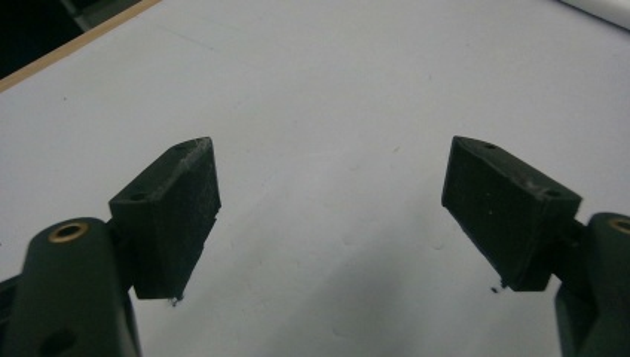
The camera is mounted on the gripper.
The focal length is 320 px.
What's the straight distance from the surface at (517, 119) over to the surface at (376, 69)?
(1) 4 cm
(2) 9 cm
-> (2)
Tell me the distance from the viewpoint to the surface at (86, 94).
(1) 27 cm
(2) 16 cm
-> (1)
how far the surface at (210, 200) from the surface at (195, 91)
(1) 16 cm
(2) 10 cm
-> (1)
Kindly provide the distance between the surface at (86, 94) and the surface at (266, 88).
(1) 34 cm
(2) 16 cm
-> (2)
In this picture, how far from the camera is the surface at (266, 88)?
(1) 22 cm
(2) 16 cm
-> (1)
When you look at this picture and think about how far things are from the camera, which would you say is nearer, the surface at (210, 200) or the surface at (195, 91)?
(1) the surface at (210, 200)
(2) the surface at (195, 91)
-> (1)
